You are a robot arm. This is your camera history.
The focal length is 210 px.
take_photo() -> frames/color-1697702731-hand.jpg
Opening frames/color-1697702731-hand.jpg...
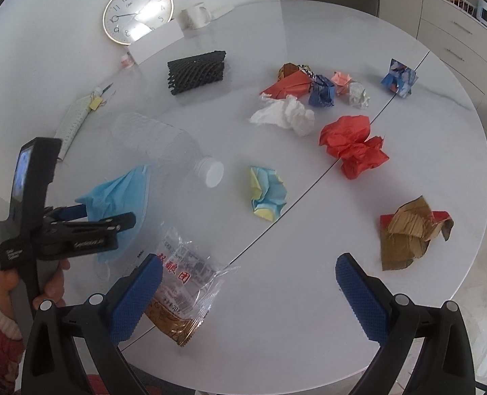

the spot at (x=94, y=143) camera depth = 378 millimetres
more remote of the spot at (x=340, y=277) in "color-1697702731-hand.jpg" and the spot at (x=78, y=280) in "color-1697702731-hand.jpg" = the spot at (x=78, y=280) in "color-1697702731-hand.jpg"
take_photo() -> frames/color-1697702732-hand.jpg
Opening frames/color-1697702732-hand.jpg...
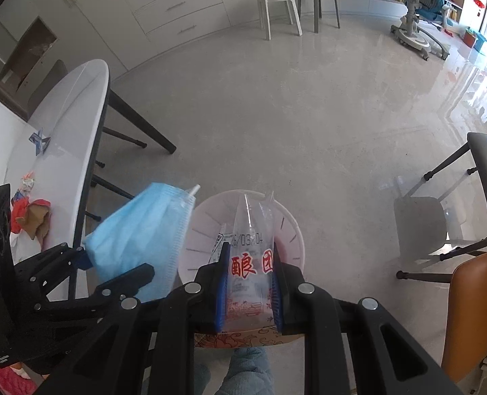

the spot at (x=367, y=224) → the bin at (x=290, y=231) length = 604 millimetres
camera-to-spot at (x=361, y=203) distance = 826 millimetres
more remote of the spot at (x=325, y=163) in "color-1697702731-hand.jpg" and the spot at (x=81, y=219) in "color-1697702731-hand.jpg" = the spot at (x=81, y=219) in "color-1697702731-hand.jpg"
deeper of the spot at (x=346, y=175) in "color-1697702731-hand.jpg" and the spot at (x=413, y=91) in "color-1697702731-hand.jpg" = the spot at (x=413, y=91) in "color-1697702731-hand.jpg"
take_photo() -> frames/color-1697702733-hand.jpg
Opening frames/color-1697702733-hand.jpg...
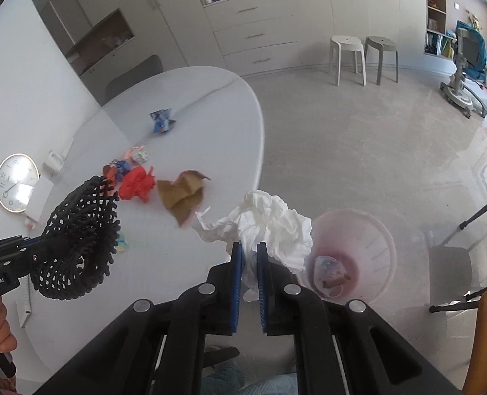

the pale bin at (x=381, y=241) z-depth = 430 millimetres
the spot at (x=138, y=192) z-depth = 348 millimetres
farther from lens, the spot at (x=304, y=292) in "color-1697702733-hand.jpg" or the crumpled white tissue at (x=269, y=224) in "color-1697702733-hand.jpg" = the crumpled white tissue at (x=269, y=224) in "color-1697702733-hand.jpg"
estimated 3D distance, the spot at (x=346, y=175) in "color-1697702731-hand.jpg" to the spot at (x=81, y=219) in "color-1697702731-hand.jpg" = 392 millimetres
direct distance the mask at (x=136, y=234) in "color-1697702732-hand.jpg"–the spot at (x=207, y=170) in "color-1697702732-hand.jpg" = 929 millimetres
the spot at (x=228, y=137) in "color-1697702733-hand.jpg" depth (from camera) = 401 millimetres
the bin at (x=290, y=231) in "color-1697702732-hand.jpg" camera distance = 392 millimetres
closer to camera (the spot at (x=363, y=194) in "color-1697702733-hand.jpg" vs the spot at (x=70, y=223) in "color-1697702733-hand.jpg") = the spot at (x=70, y=223) in "color-1697702733-hand.jpg"
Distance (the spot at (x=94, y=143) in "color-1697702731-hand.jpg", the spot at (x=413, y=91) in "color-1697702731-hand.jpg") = 670 millimetres
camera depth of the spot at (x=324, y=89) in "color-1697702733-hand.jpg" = 1577 millimetres
